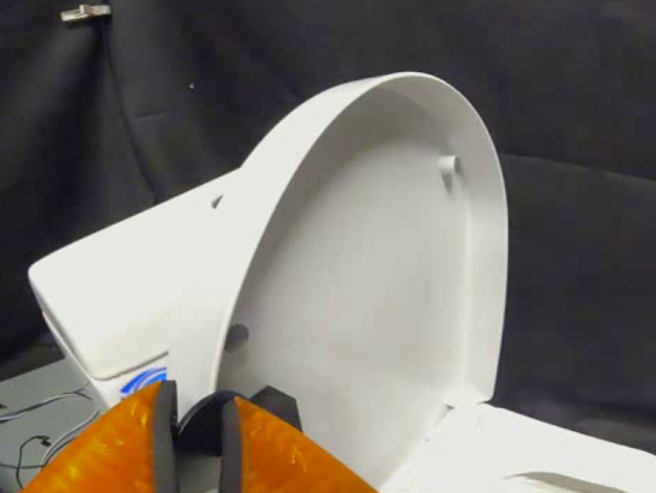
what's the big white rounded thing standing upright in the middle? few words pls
a raised toilet lid
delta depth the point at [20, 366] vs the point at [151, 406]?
Roughly 34.7 inches farther from the camera.
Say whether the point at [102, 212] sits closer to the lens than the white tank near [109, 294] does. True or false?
false
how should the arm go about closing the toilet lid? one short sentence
Push the lid forward gently from behind its upper edge and ease it down so it doesn't slam.
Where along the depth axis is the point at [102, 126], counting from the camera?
Approximately 39.0 inches.
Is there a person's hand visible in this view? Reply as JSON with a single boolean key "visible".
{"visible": false}
